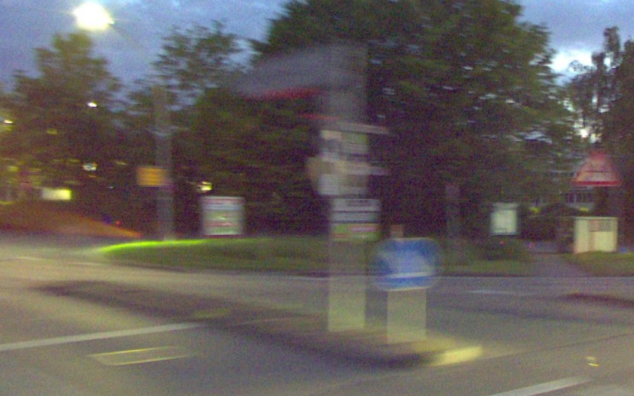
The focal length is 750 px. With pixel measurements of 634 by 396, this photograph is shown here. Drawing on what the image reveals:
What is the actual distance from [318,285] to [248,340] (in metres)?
8.08

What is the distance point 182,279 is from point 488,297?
832 centimetres

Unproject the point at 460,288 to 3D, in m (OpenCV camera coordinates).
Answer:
(3.37, 2.03, 17.12)

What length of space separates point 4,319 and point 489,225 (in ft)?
74.6

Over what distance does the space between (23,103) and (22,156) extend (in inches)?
118

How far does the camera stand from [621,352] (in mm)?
8478

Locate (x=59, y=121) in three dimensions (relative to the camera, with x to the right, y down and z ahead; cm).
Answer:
(-1360, -389, 4214)

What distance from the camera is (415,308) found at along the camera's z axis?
13.4m

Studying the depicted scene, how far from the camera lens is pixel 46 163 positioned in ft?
147

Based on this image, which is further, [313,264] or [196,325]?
[313,264]

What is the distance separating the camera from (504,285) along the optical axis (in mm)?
17990

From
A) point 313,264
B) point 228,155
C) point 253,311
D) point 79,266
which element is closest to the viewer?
point 253,311

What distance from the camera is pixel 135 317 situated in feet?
39.6

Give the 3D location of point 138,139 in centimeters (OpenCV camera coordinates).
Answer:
(-1052, -332, 4641)

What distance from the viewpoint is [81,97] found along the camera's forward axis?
43241 mm

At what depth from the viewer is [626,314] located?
1203 centimetres

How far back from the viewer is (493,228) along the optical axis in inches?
1290

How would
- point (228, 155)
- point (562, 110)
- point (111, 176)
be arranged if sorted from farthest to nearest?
point (111, 176) > point (562, 110) > point (228, 155)

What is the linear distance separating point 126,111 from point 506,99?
24.6m

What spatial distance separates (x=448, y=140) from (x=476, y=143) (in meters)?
1.41

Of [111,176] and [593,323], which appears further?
[111,176]

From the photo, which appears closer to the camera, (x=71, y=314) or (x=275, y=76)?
(x=275, y=76)

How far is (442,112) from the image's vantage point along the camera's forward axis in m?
30.5
